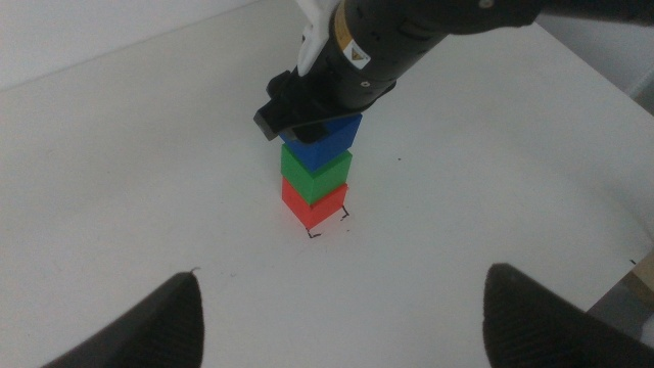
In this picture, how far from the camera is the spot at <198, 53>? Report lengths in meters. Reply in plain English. In camera coordinates, the spot at <198, 53> has a depth of 0.634 m.
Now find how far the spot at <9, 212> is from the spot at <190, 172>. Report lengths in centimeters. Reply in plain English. The distance from the spot at <190, 172> to the spot at <9, 212> is 18.9 cm.
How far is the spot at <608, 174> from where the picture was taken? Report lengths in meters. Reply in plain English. The spot at <608, 174> sits 0.589 m from the camera.
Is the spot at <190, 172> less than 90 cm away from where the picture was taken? yep
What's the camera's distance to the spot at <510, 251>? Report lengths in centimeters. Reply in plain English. The depth of the spot at <510, 251> is 51.9 cm.
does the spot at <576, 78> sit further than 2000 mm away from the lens nope
